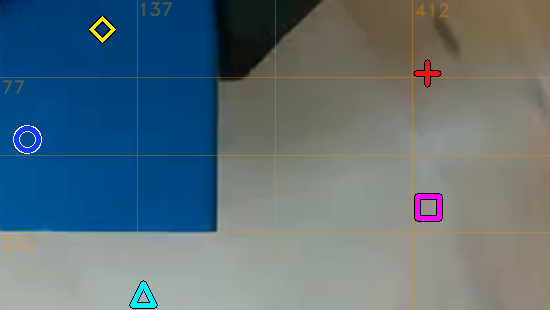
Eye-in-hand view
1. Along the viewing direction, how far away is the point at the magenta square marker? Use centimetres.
12.8 centimetres
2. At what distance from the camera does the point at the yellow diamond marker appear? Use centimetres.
8.0 centimetres
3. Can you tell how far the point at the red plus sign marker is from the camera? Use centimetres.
12.7 centimetres
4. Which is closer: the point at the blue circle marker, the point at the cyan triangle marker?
the point at the blue circle marker
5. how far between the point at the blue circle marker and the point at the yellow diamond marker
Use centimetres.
1.6 centimetres
